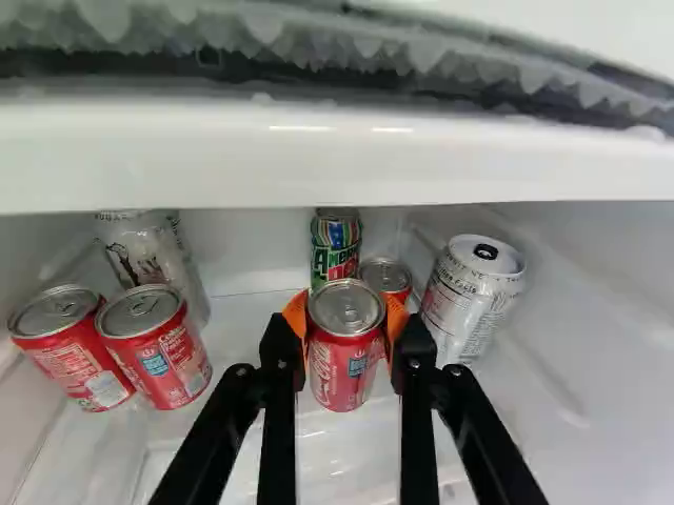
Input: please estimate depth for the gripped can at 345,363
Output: Looks like 14.1 cm.
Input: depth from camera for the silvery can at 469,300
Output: The depth is 18.1 cm.
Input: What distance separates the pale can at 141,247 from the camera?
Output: About 20.9 cm.
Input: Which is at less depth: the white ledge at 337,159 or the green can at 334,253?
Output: The closer one is the white ledge.
